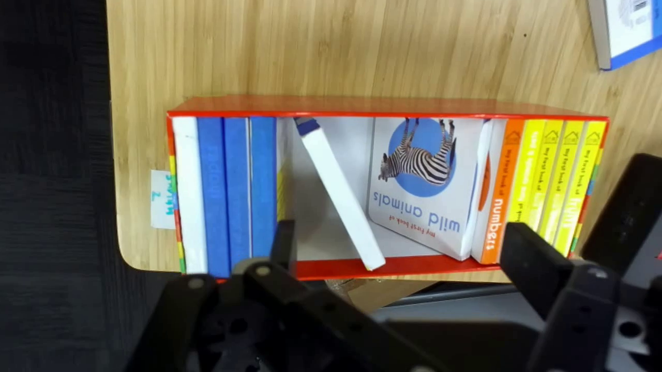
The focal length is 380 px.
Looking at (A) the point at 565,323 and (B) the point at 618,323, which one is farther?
(B) the point at 618,323

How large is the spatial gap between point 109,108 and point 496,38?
3.377 ft

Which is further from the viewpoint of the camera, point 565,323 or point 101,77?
point 101,77

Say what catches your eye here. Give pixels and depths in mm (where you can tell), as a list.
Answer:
- blue books (238, 191): 215 mm
- orange-backed book (499, 206): 245 mm
- zebra book (422, 178): 273 mm
- yellow books (558, 175): 240 mm
- red box (362, 106)
- white book (341, 199): 226 mm

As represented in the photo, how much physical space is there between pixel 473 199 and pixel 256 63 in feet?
0.589

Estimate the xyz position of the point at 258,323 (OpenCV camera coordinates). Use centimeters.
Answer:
(-2.2, 4.1, 11.5)

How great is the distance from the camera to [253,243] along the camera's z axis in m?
0.225

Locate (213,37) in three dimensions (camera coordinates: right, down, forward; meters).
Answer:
(-0.083, -0.106, 0.267)

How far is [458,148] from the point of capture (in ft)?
0.808

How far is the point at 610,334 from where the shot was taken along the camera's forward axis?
0.084 metres

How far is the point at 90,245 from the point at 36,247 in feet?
0.484

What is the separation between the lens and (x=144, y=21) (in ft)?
0.848

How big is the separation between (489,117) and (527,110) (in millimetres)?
49

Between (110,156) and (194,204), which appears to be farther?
(110,156)

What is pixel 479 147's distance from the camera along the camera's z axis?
237 mm

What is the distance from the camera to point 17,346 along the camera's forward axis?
1.231 meters

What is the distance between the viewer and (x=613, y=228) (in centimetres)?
34.8

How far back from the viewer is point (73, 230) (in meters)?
1.119
